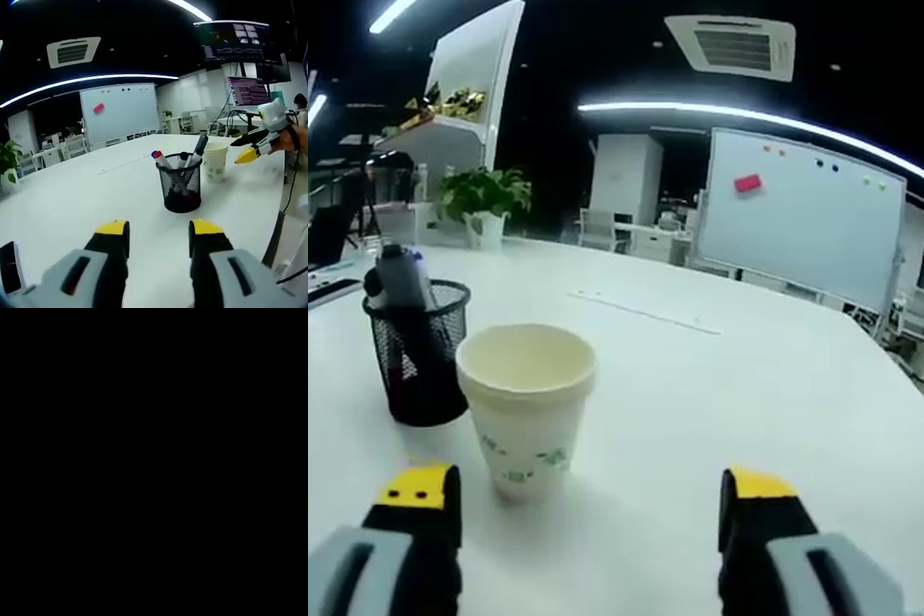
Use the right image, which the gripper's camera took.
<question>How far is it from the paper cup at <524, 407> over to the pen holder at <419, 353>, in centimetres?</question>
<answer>About 11.2 cm.</answer>
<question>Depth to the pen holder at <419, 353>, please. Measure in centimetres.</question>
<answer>About 18.0 cm.</answer>
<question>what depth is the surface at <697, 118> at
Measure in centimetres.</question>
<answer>About 421.3 cm.</answer>
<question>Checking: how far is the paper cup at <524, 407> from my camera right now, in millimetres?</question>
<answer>About 123 mm.</answer>
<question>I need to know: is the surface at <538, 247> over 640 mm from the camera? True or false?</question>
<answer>True.</answer>
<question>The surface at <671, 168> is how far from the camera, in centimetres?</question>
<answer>About 567.3 cm.</answer>
